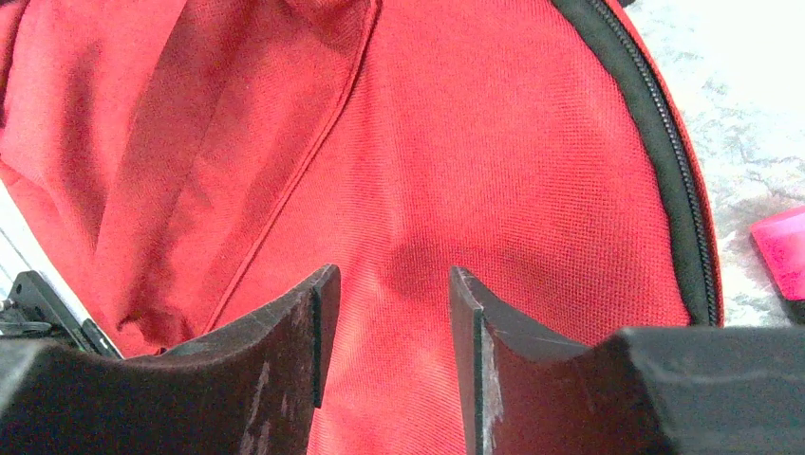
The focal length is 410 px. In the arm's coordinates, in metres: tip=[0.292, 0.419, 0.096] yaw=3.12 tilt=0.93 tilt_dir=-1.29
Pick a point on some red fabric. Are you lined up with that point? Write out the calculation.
Red fabric: at (476, 142)
Going straight down, the gripper lands at: (417, 270)
Offset right in the picture ≈ 0.026 m
Offset up in the picture ≈ 0.050 m
Picture right, in the arm's axes = (cos(yaw), sin(yaw)) = (cos(3.12), sin(3.12)) = (-1.000, 0.022)
Picture up, in the arm's axes = (-sin(yaw), cos(yaw)) = (-0.022, -1.000)
Move = offset right × picture right + offset up × picture up = 0.026 × (-1.000, 0.022) + 0.050 × (-0.022, -1.000) = (-0.027, -0.049) m
New position = tip + move = (0.292, 0.419) + (-0.027, -0.049) = (0.265, 0.370) m
Distance to move = √((-0.027)² + (-0.049)²) = 0.056 m
Lined up (within 0.02 m)? 0.056 ≥ 0.02, so no
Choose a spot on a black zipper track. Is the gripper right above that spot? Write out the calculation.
Black zipper track: at (664, 161)
Going straight down, the gripper lands at: (417, 270)
Offset right in the picture ≈ 0.085 m
Offset up in the picture ≈ 0.037 m
Picture right, in the arm's axes = (cos(yaw), sin(yaw)) = (cos(3.12), sin(3.12)) = (-1.000, 0.022)
Picture up, in the arm's axes = (-sin(yaw), cos(yaw)) = (-0.022, -1.000)
Move = offset right × picture right + offset up × picture up = 0.085 × (-1.000, 0.022) + 0.037 × (-0.022, -1.000) = (-0.086, -0.035) m
New position = tip + move = (0.292, 0.419) + (-0.086, -0.035) = (0.206, 0.384) m
Distance to move = √((-0.086)² + (-0.035)²) = 0.093 m
Lined up (within 0.02 m)? 0.093 ≥ 0.02, so no
